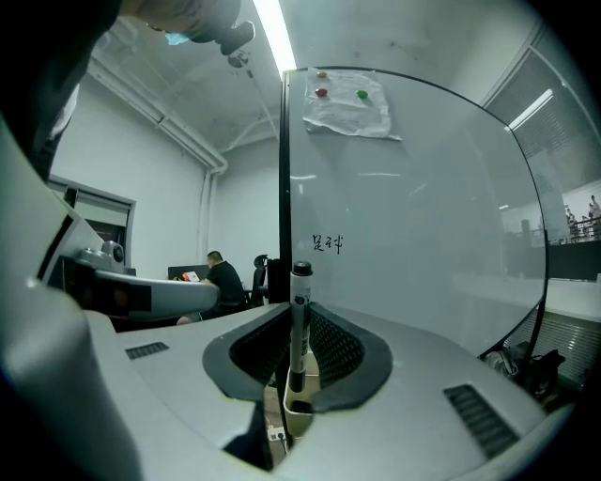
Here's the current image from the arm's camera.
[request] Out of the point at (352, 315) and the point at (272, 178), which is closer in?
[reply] Going with the point at (352, 315).
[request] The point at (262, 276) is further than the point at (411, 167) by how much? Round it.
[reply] My estimate is 142 cm.
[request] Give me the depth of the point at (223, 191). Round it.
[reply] It's about 244 cm away.
